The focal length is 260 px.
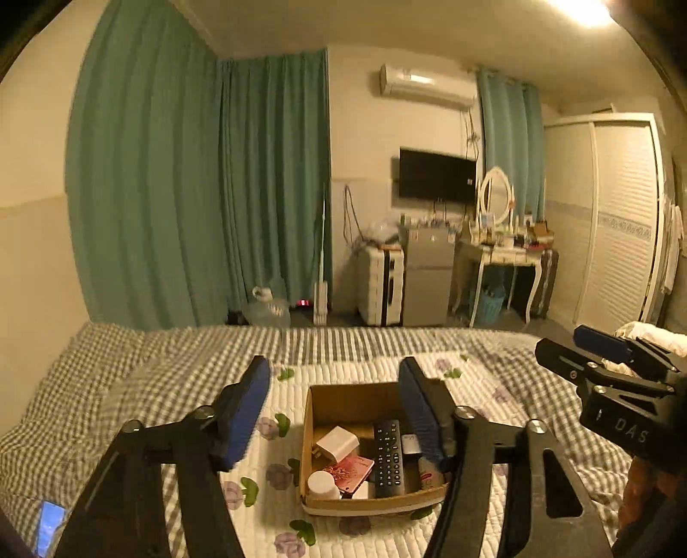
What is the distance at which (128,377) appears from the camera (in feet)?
1.36

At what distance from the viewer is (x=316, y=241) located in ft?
7.35

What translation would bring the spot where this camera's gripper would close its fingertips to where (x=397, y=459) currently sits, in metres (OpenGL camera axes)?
(0.096, -0.213, -0.201)

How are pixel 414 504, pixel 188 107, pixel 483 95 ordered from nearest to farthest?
pixel 414 504, pixel 188 107, pixel 483 95

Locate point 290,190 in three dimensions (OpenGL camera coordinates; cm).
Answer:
(-36.2, 87.0, -208.2)

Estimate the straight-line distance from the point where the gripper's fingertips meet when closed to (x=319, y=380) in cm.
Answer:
42.2

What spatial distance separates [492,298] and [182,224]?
7.725 feet

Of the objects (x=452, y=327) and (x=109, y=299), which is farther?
(x=452, y=327)

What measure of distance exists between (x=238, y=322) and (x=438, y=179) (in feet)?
6.80

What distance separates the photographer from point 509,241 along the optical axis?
1893 mm

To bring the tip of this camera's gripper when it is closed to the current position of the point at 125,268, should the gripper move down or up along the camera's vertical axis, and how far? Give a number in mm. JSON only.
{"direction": "up", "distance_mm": 151}

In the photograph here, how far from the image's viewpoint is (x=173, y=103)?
1.04 m

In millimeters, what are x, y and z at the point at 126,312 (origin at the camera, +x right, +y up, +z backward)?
(-943, -85, -931)

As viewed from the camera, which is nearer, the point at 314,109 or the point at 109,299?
the point at 109,299

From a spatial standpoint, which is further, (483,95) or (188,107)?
(483,95)

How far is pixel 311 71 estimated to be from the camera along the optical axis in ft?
5.56

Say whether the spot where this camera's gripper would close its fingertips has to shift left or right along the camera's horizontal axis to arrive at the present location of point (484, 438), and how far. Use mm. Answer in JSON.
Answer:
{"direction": "right", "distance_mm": 47}

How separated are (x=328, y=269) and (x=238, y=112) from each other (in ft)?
5.39

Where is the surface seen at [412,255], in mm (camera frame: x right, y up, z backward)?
(573, 283, -1852)

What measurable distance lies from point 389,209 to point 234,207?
1324mm

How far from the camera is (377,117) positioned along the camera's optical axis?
1840 millimetres

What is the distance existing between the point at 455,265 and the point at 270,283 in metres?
1.61

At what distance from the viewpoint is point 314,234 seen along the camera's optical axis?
2.23 m

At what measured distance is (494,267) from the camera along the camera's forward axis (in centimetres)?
213.8

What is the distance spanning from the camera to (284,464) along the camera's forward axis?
1.168 ft

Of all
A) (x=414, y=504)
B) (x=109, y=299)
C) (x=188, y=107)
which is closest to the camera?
(x=414, y=504)

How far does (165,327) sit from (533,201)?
10.634ft
